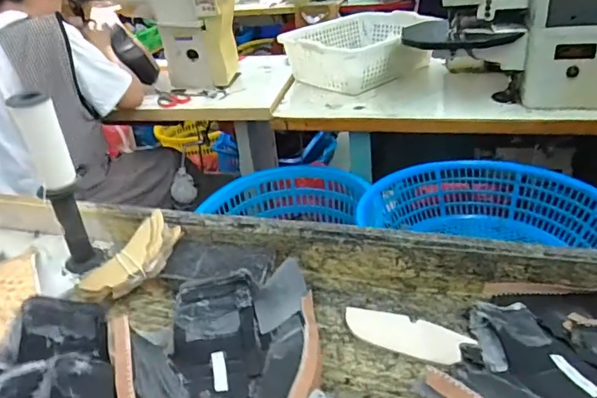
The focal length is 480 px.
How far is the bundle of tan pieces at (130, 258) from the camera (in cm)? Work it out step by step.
Opposite edges: (93, 302), (176, 225)
True size ≈ 16.9 cm
Size in the image = sqrt((176 - 93)^2 + (302 - 225)^2) = 113 px
Distance from the camera = focal length * true size / size in the image = 480 * 16.9 / 113 = 71.8 cm
